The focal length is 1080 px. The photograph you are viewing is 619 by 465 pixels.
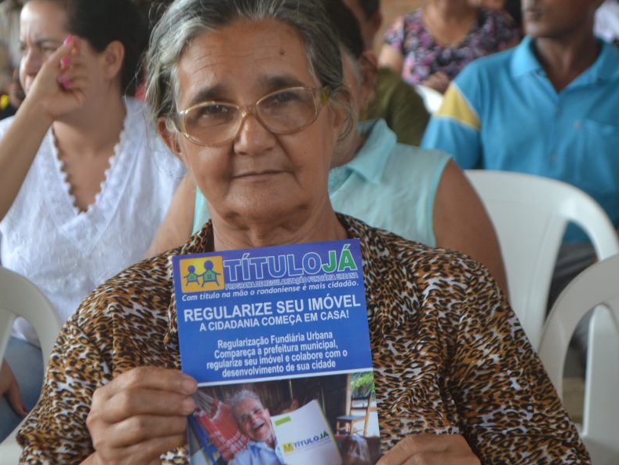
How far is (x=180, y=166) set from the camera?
109 inches

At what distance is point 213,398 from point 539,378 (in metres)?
0.53

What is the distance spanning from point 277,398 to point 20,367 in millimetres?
1484

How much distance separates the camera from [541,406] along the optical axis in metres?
1.53

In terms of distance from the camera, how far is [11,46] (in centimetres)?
443

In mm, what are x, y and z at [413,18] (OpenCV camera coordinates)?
(531, -1098, 5622)

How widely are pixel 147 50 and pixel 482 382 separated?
757 mm

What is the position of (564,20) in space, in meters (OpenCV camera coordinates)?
(0.85, -0.71, 3.66)

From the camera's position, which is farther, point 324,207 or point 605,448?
point 605,448

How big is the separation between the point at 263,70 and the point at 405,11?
9.95 m

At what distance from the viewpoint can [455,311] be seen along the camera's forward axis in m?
1.58

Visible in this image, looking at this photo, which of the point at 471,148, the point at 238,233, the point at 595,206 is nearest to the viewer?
the point at 238,233

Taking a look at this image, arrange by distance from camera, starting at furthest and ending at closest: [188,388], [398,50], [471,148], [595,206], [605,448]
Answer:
[398,50]
[471,148]
[595,206]
[605,448]
[188,388]

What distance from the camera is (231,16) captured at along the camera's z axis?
159 cm

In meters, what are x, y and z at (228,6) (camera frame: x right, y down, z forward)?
(-0.12, -0.33, 1.59)

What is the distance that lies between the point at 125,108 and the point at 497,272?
48.5 inches

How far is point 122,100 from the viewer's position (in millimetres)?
3003

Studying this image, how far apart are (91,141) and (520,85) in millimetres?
1530

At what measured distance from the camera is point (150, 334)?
61.5 inches

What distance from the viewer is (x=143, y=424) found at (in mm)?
1262

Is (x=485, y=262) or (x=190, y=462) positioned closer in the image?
(x=190, y=462)

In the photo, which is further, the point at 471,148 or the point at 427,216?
the point at 471,148

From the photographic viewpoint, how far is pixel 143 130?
294cm
